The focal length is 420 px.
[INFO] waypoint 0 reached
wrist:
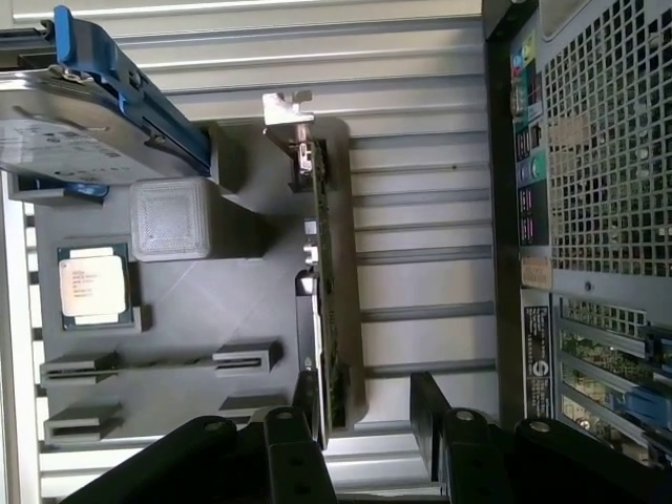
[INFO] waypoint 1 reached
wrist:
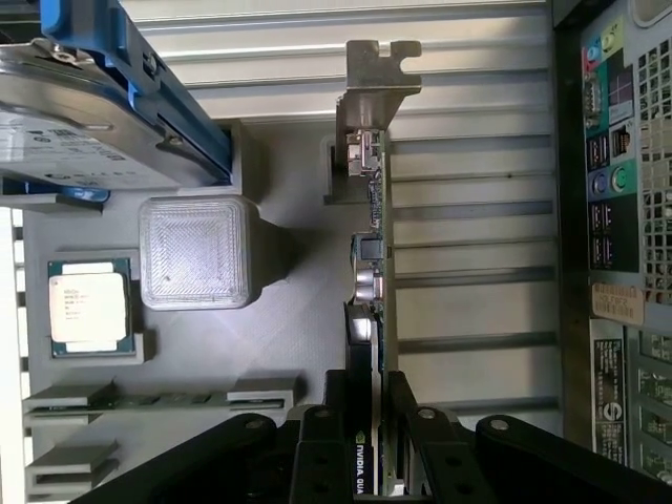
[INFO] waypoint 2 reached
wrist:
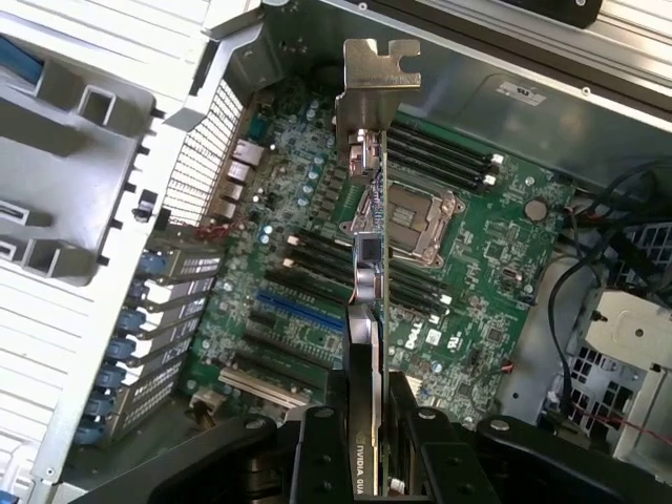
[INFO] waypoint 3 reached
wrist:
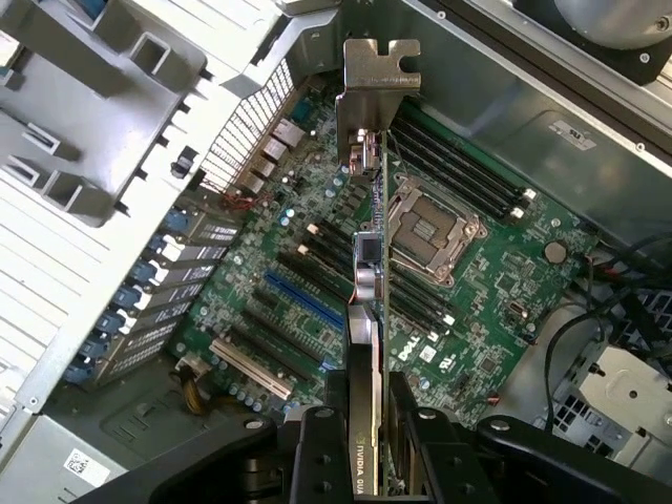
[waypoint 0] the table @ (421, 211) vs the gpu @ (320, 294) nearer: the gpu
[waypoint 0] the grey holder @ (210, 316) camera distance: 11 inches
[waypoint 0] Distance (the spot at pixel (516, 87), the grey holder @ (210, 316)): 10 inches
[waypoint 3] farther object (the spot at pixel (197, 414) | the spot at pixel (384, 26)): the spot at pixel (197, 414)
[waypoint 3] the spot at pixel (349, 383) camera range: 6 inches
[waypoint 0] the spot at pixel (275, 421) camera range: 4 inches
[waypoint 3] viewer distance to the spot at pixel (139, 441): 11 inches
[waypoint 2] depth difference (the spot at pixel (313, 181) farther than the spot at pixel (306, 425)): 11 inches
